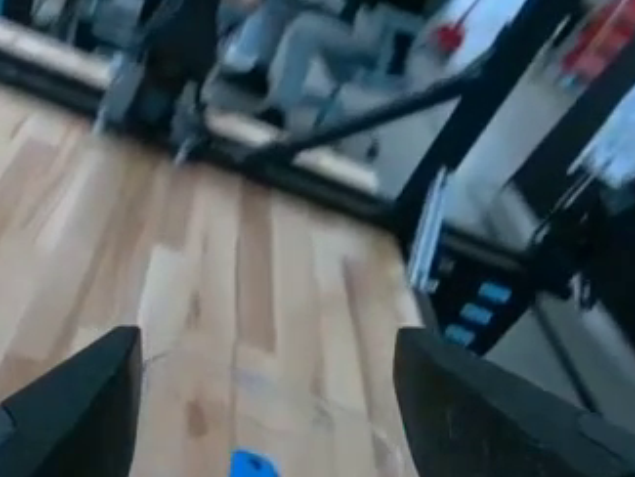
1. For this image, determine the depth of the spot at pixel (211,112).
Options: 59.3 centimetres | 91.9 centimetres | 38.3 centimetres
91.9 centimetres
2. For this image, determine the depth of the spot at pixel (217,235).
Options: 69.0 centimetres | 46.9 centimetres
69.0 centimetres
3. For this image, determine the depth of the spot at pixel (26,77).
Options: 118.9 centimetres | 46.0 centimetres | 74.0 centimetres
74.0 centimetres
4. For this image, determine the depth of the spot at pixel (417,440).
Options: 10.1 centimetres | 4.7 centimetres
10.1 centimetres
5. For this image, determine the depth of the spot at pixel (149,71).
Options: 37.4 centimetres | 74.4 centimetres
74.4 centimetres
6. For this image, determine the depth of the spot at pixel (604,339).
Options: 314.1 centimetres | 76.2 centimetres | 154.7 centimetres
314.1 centimetres
